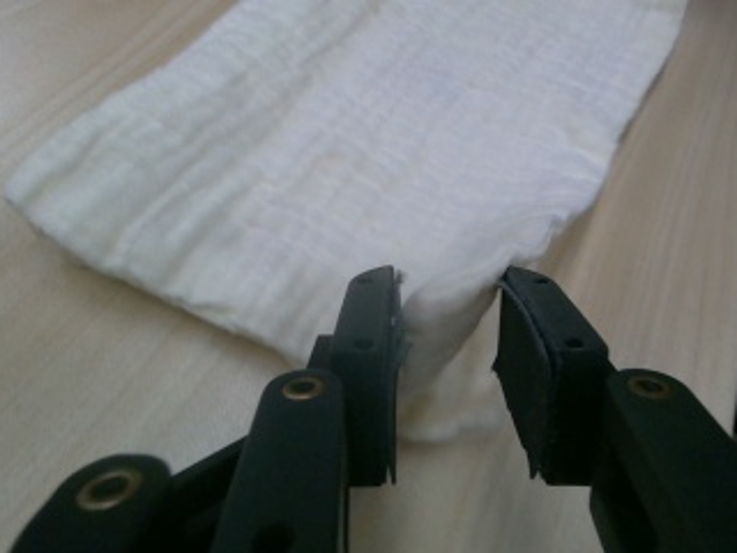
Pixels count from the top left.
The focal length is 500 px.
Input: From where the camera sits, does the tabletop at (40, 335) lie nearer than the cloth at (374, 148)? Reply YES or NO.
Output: YES
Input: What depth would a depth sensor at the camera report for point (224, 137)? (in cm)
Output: 16.5 cm
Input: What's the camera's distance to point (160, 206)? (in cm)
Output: 14.9 cm
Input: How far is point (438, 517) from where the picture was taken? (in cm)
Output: 11.9 cm
